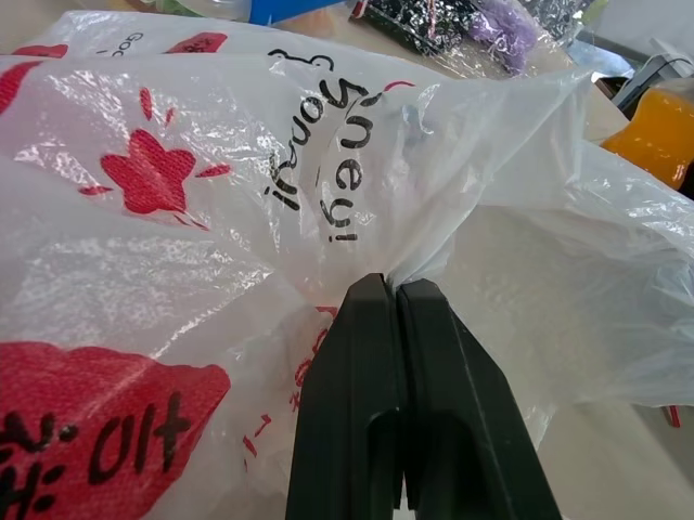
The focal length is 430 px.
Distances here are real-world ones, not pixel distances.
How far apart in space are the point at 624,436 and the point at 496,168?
22.4 centimetres

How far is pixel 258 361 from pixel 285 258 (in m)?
0.030

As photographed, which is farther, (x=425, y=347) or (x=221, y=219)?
(x=221, y=219)

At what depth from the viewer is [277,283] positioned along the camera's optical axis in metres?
0.101

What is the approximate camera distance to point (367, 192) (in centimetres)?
11.1

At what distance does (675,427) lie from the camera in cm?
27.2

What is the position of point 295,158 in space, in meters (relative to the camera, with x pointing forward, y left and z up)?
(0.118, 0.014, 0.029)

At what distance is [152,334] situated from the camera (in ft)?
0.266

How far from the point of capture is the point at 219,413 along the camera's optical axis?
0.087 m

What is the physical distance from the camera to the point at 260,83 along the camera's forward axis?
11.7 centimetres

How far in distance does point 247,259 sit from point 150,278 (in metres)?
0.022

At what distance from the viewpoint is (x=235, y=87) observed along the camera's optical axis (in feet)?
0.379

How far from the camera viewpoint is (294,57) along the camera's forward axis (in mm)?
124

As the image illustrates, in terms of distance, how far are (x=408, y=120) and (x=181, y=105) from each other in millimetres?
58

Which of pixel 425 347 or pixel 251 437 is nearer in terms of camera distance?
pixel 425 347

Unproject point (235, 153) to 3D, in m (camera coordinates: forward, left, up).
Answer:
(0.112, 0.029, 0.029)

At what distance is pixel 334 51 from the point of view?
126mm

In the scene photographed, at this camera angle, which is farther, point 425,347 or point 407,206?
point 407,206

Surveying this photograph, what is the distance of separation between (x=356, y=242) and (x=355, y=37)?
13.33 inches

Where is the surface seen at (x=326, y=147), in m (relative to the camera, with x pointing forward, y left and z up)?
(0.118, 0.006, 0.032)

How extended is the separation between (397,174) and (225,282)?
4.9 cm
